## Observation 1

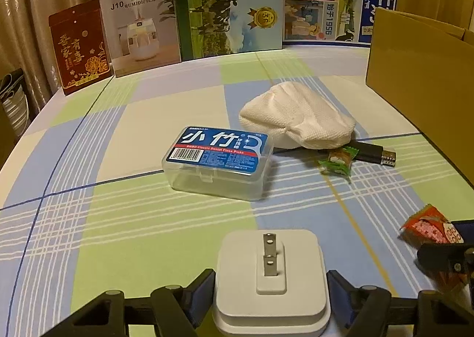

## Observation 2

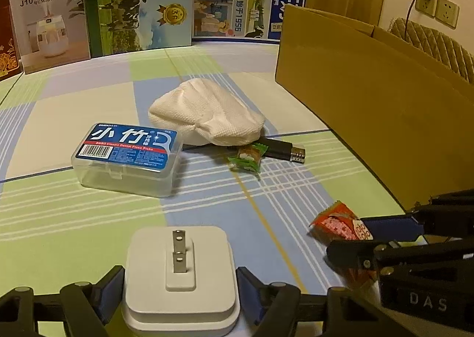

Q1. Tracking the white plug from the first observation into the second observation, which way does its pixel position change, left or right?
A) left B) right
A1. A)

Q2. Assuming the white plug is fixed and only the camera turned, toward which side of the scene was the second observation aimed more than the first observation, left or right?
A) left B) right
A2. B)

